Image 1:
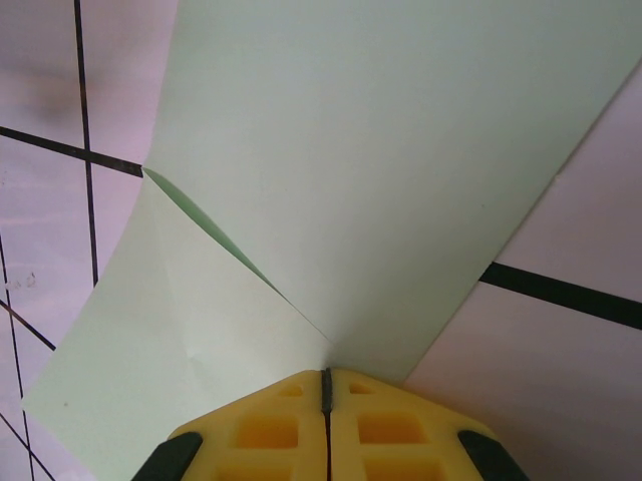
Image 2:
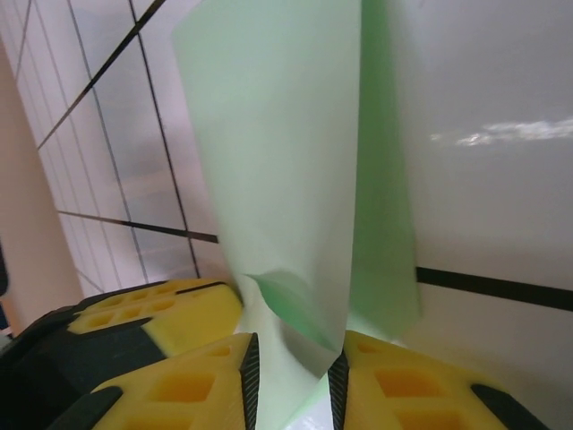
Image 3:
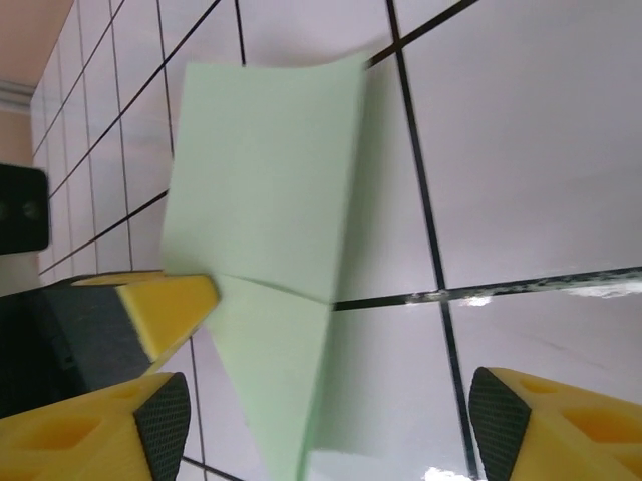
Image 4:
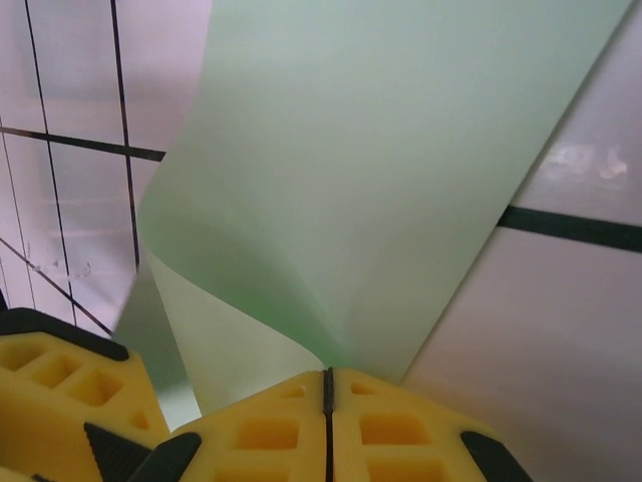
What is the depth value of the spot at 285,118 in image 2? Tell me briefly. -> It's roughly 10.4 centimeters from the lens.
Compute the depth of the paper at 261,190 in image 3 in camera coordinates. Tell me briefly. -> Looks like 19.5 centimeters.
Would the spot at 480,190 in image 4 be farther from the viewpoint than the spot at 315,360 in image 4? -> no
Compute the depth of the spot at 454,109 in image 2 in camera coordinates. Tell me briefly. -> 6.8 centimeters or so.
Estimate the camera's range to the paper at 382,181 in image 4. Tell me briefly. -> Roughly 8.4 centimeters from the viewpoint.
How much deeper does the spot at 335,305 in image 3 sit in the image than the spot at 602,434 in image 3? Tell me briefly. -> Roughly 11.4 centimeters farther from the camera.
